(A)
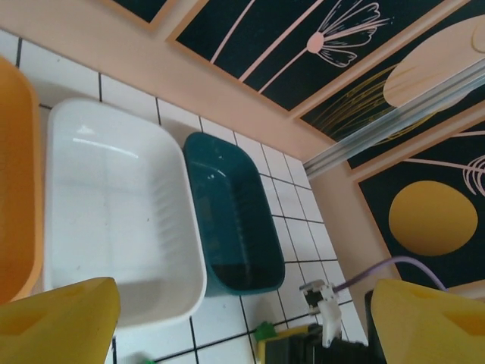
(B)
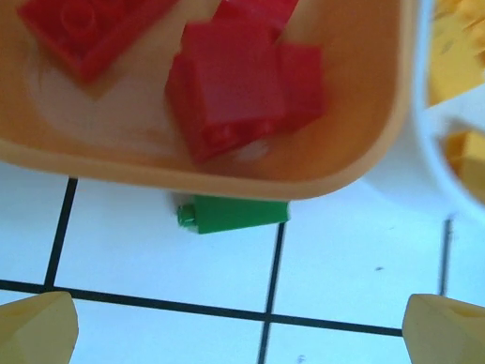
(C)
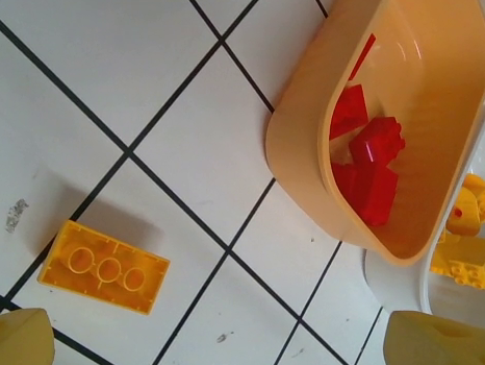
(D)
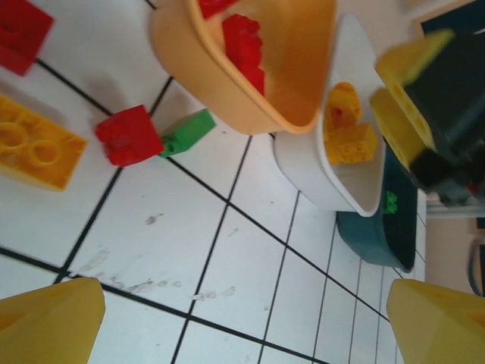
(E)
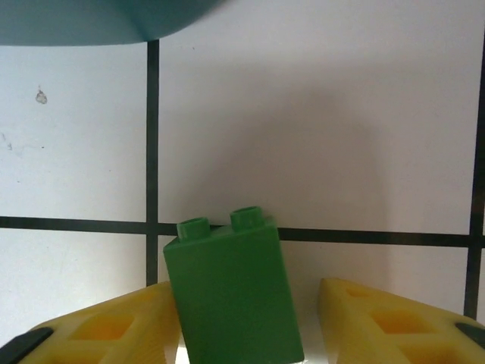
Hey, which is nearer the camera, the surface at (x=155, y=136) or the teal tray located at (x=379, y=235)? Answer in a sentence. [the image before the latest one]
Measured from the camera, the closer of the surface at (x=155, y=136) and the teal tray located at (x=379, y=235) is the surface at (x=155, y=136).
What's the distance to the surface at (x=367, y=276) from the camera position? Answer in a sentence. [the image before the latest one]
Looking through the camera, the surface at (x=367, y=276) is about 48.9 centimetres away.
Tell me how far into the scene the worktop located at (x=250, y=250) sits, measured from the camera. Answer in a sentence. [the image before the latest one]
The worktop located at (x=250, y=250) has a depth from the camera of 28.8 centimetres.
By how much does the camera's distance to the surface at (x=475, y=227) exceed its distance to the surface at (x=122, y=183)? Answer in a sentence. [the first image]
The depth gap between the surface at (x=122, y=183) and the farther surface at (x=475, y=227) is 25.6 centimetres.
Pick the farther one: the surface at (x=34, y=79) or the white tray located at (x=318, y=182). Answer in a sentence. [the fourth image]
Given the surface at (x=34, y=79) and the white tray located at (x=318, y=182), the farther one from the lens is the white tray located at (x=318, y=182).
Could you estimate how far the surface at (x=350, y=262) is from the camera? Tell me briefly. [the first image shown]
The surface at (x=350, y=262) is at a depth of 79.4 centimetres.
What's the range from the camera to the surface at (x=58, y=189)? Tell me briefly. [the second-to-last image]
The surface at (x=58, y=189) sits 15.4 centimetres from the camera.
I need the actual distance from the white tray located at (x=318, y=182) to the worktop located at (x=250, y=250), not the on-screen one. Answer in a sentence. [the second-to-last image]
The estimated distance from the worktop located at (x=250, y=250) to the white tray located at (x=318, y=182) is 10.1 centimetres.
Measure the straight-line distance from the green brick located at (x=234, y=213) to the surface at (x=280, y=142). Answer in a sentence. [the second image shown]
In the real scene, the green brick located at (x=234, y=213) and the surface at (x=280, y=142) are separated by 4.9 centimetres, point to point.
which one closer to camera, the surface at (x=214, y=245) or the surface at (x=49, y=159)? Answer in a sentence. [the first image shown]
Comparing how far the surface at (x=214, y=245) and the surface at (x=49, y=159) are from the camera, the nearer is the surface at (x=49, y=159).
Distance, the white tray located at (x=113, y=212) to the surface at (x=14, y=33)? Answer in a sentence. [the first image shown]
Between the white tray located at (x=113, y=212) and the surface at (x=14, y=33), the distance is 25.8 centimetres.
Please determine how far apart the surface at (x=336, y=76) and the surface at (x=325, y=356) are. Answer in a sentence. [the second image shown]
distance from the surface at (x=336, y=76) to the surface at (x=325, y=356) is roughly 13.6 centimetres
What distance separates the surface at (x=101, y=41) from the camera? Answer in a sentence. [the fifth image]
The z-distance from the camera to the surface at (x=101, y=41) is 8.7 centimetres.
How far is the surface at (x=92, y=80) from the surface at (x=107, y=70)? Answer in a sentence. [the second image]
Between the surface at (x=92, y=80) and the surface at (x=107, y=70), the distance is 0.9 centimetres.
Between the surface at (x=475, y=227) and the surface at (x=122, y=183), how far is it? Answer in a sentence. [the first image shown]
Going straight from the surface at (x=122, y=183) to the surface at (x=475, y=227) covers 71.5 centimetres.
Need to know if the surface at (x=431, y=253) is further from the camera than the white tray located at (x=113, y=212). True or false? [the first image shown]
true
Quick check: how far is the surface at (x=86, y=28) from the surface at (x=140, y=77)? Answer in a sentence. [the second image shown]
The actual distance between the surface at (x=86, y=28) and the surface at (x=140, y=77) is close to 3.2 centimetres.
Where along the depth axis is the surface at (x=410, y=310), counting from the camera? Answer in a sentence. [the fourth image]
From the lens, the surface at (x=410, y=310) is about 8.2 centimetres away.
